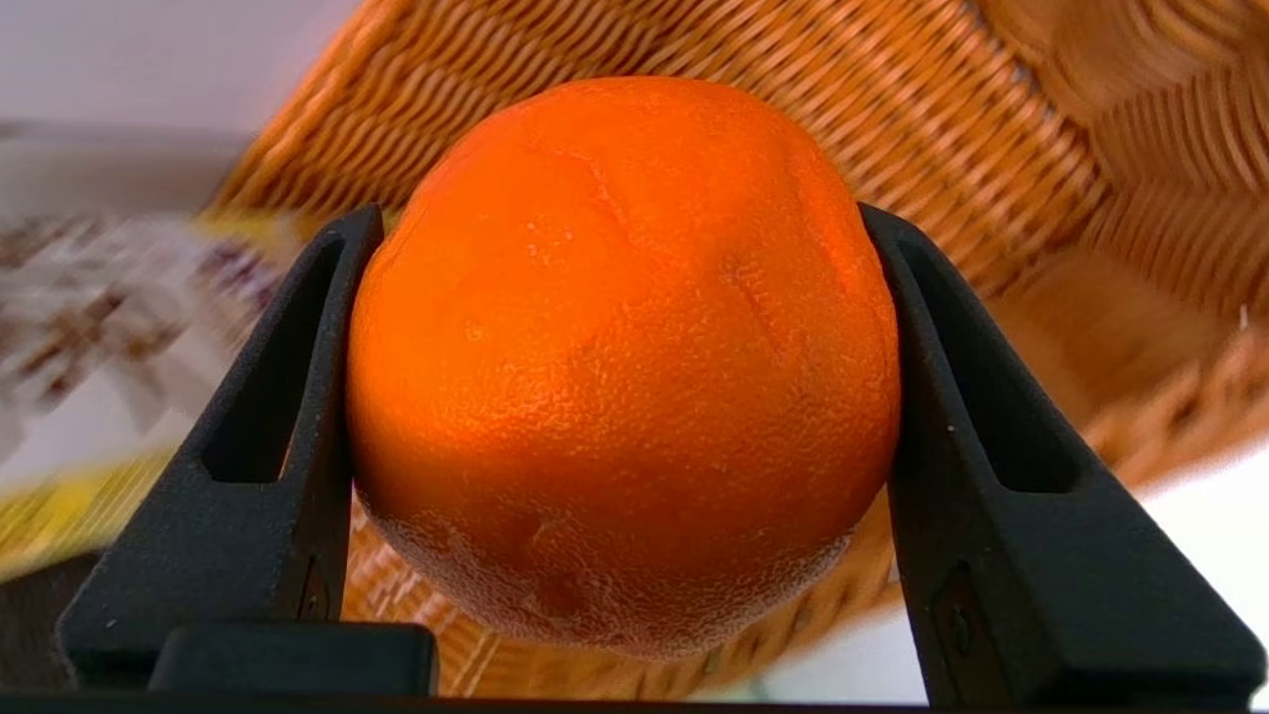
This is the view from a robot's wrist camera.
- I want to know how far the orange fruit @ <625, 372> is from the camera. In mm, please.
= 77
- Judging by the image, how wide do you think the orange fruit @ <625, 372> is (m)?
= 0.061
